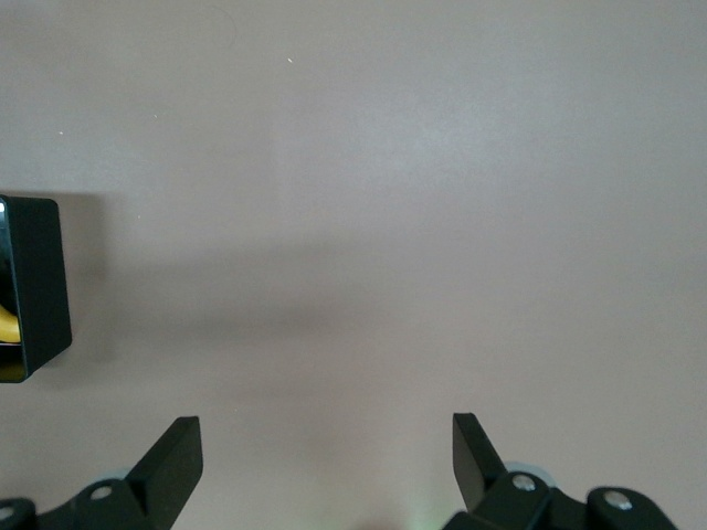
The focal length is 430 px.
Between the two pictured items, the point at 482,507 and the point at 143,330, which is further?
the point at 143,330

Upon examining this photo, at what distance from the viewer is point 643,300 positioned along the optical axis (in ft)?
2.005

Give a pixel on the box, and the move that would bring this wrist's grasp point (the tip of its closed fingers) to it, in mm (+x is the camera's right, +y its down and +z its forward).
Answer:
(33,287), offset (-405, -33, 382)

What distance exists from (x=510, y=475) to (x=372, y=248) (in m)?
0.505

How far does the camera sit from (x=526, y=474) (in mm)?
110

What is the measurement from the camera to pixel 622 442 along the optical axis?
2.144ft

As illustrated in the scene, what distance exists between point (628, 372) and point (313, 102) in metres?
0.601

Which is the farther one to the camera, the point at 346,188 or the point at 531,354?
the point at 531,354

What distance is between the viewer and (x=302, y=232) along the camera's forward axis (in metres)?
0.604

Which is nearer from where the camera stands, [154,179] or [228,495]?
[154,179]

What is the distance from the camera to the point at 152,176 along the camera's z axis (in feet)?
1.947

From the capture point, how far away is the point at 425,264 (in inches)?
23.95

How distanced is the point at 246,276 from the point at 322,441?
0.282 m

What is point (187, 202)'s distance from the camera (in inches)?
23.60

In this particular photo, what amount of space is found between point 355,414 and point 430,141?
415mm

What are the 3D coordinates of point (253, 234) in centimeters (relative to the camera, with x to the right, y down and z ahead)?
(-14.6, -4.5, 60.6)

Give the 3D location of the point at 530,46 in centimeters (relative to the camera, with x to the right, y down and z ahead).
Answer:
(22.7, -28.6, 55.1)

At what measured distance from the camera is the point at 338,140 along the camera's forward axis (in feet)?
1.900
